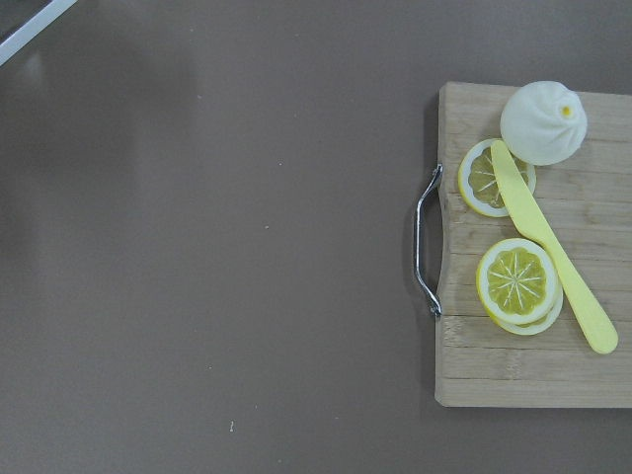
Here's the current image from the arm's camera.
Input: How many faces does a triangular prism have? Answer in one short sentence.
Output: A triangular prism has five faces.
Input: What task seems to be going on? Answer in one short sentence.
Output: The robot seems to be handling toy food and a utensil on a board.
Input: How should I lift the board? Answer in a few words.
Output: By its metal handle, keeping it level
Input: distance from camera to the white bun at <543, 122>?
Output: 308 mm
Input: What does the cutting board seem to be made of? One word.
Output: Wood
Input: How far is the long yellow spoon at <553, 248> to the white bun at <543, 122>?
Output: 89 mm
